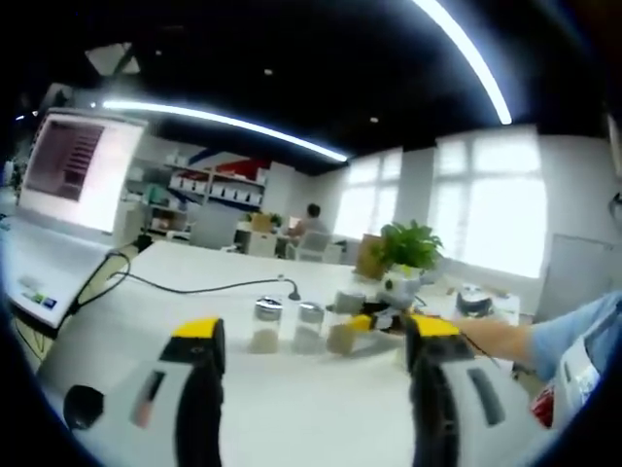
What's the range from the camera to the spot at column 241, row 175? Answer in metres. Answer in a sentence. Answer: The spot at column 241, row 175 is at a depth of 4.81 metres.
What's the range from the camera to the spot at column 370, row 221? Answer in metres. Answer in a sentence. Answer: The spot at column 370, row 221 is at a depth of 3.60 metres.
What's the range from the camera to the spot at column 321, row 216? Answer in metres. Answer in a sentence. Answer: The spot at column 321, row 216 is at a depth of 5.21 metres.
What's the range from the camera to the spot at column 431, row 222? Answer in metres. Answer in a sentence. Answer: The spot at column 431, row 222 is at a depth of 2.49 metres.
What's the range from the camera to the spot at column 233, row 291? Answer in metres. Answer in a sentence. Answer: The spot at column 233, row 291 is at a depth of 0.54 metres.
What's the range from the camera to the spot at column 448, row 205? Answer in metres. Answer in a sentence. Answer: The spot at column 448, row 205 is at a depth of 2.28 metres.
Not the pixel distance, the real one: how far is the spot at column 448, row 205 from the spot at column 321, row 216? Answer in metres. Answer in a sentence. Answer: The straight-line distance between the spot at column 448, row 205 and the spot at column 321, row 216 is 3.35 metres.
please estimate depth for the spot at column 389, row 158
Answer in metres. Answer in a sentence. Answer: In this image, the depth of the spot at column 389, row 158 is roughly 3.40 metres.
